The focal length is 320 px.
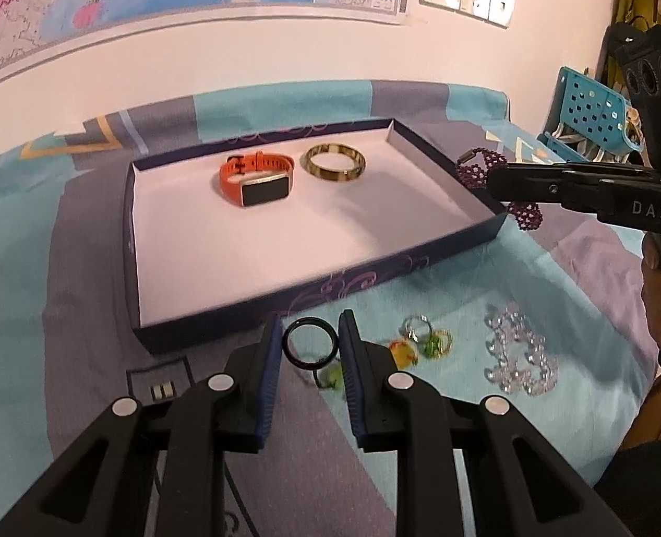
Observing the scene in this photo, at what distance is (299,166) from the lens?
0.310 m

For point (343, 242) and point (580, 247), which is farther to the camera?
point (580, 247)

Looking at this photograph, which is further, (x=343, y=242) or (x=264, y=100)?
(x=264, y=100)

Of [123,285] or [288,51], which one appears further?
[288,51]

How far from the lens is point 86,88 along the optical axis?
24.9 centimetres

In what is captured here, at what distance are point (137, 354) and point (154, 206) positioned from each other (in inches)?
5.63

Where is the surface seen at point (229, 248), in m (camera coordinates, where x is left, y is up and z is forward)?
(0.075, 0.014, 0.229)

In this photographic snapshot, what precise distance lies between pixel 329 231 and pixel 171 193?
150mm

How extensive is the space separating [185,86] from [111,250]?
0.234 meters

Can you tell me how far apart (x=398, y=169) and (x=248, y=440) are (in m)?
0.314

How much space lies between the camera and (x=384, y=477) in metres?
0.141

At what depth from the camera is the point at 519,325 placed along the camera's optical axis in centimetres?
21.2

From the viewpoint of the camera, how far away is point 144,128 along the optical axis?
0.310 metres

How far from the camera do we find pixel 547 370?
0.187 meters

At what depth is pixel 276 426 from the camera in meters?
0.154

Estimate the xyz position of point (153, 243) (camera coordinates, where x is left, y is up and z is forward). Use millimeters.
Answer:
(137, 17, 222)

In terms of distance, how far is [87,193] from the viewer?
0.821ft

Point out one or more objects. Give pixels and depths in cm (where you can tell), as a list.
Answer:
- thin black ring bangle (309, 344)
- gold-brown bangle (334, 163)
- dark blue tray (316, 296): 19.5 cm
- clear crystal bracelet (517, 357)
- blue perforated basket (587, 117)
- orange smartwatch (257, 178): 24.7 cm
